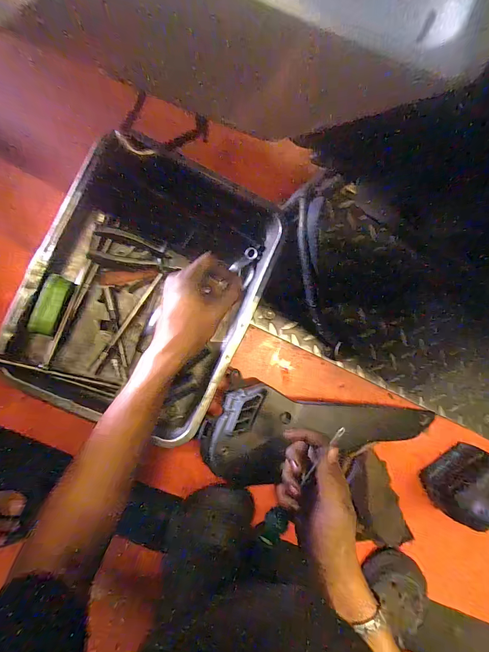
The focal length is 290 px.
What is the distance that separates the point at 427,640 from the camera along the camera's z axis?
2.154ft

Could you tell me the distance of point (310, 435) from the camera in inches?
12.35

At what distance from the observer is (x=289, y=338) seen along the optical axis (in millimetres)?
489

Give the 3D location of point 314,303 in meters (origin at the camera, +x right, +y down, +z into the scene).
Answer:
(0.108, -0.034, 0.454)

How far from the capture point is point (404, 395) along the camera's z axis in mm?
510

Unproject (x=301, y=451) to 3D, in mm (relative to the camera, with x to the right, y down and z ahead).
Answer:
(65, 144, 332)

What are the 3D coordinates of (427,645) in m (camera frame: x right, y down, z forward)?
(0.422, 0.738, 0.649)

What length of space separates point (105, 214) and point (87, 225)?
0.03m

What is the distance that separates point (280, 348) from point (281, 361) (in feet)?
0.07

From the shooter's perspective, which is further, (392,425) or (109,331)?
(392,425)

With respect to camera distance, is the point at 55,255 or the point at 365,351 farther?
the point at 365,351

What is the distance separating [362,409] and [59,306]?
0.49 metres

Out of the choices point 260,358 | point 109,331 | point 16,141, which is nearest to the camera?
point 109,331

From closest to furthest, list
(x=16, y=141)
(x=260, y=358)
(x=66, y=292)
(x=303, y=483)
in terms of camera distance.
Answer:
(x=303, y=483), (x=66, y=292), (x=260, y=358), (x=16, y=141)

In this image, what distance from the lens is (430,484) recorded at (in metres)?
0.47

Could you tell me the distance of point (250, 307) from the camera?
44.5 centimetres

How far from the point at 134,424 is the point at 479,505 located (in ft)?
1.61

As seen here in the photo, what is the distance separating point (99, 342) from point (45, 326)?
0.226ft

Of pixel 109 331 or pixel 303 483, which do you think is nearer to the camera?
pixel 303 483

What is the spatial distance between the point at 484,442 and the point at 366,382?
251 millimetres

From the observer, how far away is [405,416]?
0.49 meters

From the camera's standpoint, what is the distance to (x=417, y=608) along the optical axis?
0.44 m

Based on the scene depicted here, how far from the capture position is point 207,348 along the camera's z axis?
462 millimetres
